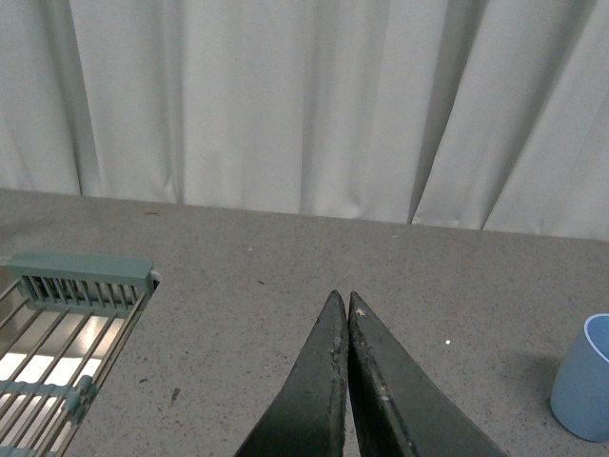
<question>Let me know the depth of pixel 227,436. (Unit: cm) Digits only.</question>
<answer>33.7</answer>
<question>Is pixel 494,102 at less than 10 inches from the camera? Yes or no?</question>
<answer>No</answer>
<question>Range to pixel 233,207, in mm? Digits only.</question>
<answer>666</answer>
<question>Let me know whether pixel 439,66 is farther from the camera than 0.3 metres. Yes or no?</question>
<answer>Yes</answer>
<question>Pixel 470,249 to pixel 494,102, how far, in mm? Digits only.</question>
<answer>225</answer>
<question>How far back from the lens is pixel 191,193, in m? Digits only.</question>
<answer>0.657</answer>
